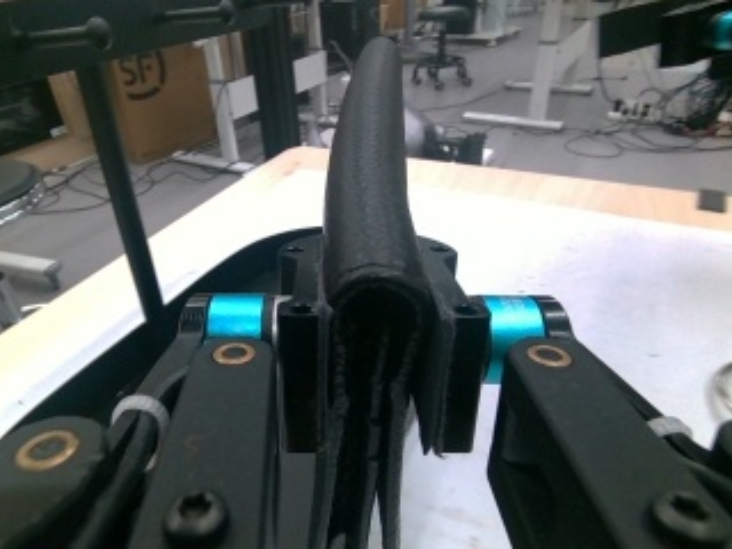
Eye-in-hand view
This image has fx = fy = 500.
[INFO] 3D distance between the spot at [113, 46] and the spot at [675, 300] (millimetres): 346
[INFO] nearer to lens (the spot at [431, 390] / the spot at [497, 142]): spot at [431, 390]
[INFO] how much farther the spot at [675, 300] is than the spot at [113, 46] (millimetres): 141
